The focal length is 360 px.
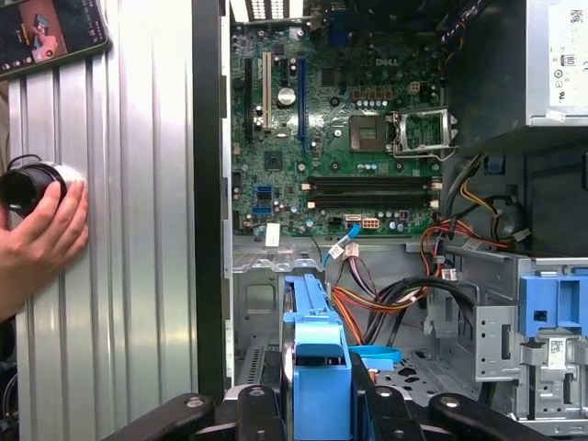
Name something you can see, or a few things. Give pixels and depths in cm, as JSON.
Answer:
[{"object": "disk", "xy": [322, 368], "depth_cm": 12.8}]

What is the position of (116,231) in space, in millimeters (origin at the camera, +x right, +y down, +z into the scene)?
(-217, 7, 440)

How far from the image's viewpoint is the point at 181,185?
1.441 feet

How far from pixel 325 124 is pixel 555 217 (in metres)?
0.267

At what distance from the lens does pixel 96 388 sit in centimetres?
44.5

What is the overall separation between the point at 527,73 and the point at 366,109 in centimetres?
17.2

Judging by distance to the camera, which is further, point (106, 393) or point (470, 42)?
point (106, 393)

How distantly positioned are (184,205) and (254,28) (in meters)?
0.222

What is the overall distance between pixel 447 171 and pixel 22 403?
592 millimetres

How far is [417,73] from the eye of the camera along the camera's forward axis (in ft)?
1.380

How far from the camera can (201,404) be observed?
101 millimetres

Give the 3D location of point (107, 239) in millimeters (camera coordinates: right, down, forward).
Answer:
(-227, 17, 440)

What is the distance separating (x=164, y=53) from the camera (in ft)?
1.425

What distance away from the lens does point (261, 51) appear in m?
0.418

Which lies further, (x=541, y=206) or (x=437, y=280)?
(x=541, y=206)

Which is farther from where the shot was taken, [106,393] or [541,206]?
[106,393]

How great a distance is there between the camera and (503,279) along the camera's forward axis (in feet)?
0.999

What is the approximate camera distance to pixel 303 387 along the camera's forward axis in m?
0.128
